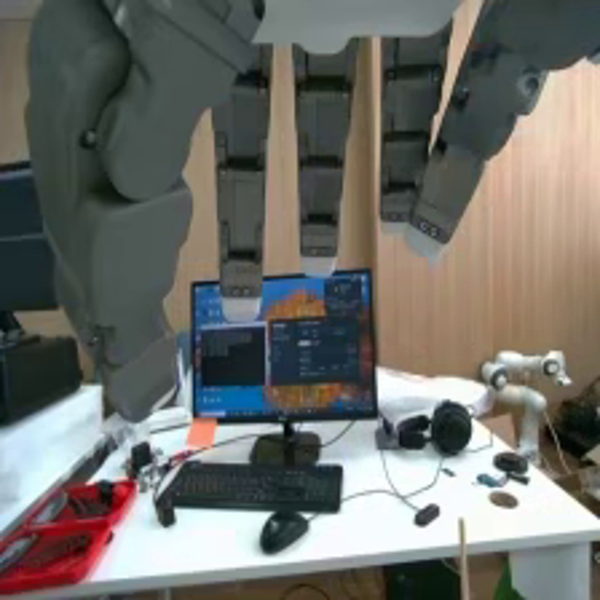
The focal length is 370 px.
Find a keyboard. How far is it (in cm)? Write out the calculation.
Pixel: (255, 486)
Edges: (167, 485), (341, 489)
Size in pixels = sqrt((341 - 167)^2 + (489 - 485)^2) = 174 px
Physical size: about 44.2 cm
Depth = focal length * physical size / size in pixels = 370 * 44.2 / 174 = 94.0 cm
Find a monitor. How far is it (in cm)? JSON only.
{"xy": [285, 349], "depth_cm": 107.9}
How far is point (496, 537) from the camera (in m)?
0.717
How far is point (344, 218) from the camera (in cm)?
277.5
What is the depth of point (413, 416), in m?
1.146
